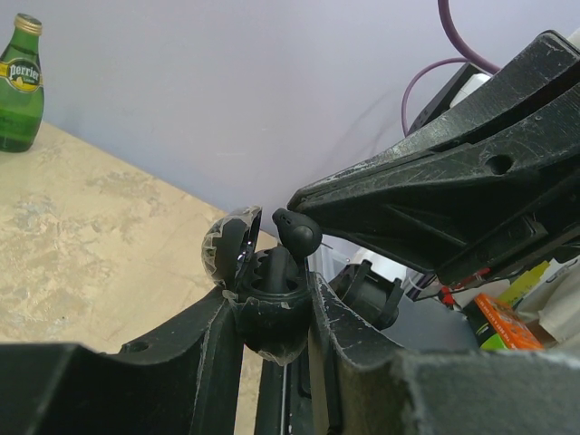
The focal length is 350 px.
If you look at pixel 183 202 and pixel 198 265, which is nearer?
pixel 198 265

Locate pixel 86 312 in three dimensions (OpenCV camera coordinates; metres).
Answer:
(-0.226, 0.099, 0.378)

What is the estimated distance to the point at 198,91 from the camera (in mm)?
641

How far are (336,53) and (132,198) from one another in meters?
0.422

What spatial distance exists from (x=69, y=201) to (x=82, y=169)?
0.095 metres

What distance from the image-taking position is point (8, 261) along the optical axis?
1.240 ft

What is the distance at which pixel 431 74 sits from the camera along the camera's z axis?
0.614 meters

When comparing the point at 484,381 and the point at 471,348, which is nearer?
the point at 484,381

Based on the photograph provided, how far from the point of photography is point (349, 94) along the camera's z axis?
63.5cm

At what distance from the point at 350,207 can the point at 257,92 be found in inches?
21.71

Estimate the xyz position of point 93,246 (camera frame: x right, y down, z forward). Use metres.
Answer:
(-0.262, 0.033, 0.455)

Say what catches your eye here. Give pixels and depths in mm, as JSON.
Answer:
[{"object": "glossy black earbud", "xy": [296, 232], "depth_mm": 138}]

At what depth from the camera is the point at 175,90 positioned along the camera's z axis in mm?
640

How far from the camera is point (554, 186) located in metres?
0.130

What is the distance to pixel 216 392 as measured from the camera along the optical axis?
0.079 metres

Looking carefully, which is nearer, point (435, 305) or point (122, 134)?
point (122, 134)

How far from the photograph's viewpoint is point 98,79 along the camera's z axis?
0.635 meters

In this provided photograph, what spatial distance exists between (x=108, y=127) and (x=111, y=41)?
15.4 centimetres
